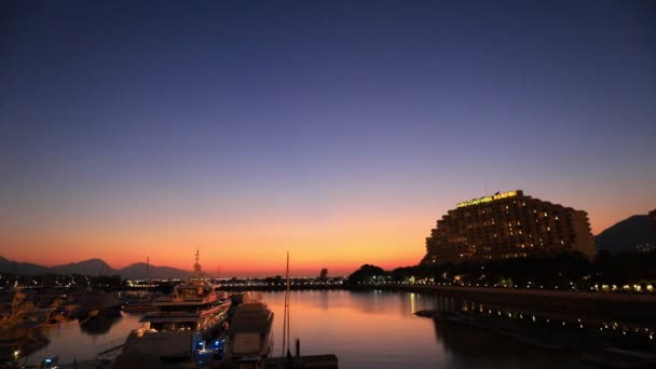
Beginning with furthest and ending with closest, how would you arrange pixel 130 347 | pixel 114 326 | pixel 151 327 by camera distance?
pixel 114 326, pixel 151 327, pixel 130 347

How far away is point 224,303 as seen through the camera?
215 ft

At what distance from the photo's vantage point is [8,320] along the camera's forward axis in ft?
32.3

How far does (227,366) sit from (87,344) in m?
36.1

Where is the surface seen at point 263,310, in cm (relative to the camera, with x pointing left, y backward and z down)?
(903, -5272, 1769)

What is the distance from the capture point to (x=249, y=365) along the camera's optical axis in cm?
2683

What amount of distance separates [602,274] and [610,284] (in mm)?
2042

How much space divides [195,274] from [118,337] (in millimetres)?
14495

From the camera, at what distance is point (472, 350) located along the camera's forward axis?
1666 inches

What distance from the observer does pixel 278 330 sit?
63.3 m

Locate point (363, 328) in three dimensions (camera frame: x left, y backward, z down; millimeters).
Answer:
(-5829, -62281, 23945)

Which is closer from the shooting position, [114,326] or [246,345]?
[246,345]

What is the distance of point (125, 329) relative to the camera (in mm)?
67250

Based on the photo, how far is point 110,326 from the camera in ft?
235

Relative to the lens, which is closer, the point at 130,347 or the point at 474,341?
the point at 130,347

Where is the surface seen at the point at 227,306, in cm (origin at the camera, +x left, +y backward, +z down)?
(1892, -7025, 2296)

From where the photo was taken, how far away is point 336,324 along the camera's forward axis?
69438mm

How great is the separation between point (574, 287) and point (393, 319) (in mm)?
40333

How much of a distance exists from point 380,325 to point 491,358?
94.4ft

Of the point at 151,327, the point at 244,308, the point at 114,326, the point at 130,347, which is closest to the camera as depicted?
the point at 130,347

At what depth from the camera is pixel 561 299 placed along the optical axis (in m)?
70.2

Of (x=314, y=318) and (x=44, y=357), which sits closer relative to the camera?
(x=44, y=357)

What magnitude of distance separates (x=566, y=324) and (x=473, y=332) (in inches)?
572
